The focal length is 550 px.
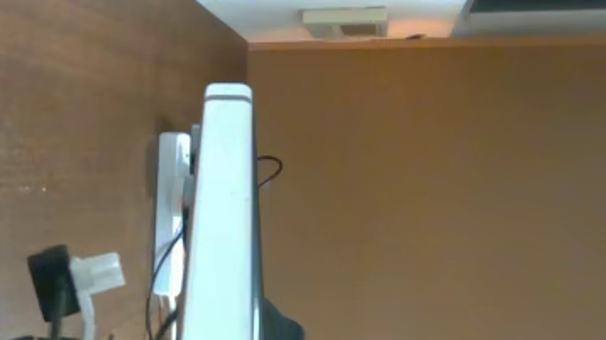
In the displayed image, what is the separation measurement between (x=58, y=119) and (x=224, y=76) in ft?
1.603

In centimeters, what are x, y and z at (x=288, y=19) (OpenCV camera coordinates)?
(-2.6, -23.8, 88.6)

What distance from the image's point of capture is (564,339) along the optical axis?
95.1cm

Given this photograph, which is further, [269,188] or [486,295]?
[269,188]

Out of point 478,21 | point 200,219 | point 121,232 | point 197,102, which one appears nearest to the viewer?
point 200,219

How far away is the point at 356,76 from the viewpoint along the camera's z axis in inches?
40.86

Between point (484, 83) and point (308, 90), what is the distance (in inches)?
12.00

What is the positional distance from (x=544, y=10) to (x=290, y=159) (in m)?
0.472

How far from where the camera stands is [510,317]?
0.967 metres

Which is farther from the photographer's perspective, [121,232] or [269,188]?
[269,188]

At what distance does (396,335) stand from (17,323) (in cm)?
73.3

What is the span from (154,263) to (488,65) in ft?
2.179

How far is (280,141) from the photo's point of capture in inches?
41.82

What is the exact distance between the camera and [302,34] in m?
0.999

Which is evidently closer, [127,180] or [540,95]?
[127,180]

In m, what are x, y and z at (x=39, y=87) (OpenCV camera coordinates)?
(-0.215, -0.068, 0.429)

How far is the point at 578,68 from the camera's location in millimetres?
971

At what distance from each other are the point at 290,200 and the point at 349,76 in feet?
0.831

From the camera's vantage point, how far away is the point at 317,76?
1053 millimetres

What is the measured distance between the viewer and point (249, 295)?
0.089 m

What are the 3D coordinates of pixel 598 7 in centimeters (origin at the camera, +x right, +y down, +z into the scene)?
(40.9, -22.7, 83.8)

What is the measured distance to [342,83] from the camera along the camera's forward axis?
3.420 ft

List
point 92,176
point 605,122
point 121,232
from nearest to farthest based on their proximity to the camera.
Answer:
point 92,176
point 121,232
point 605,122
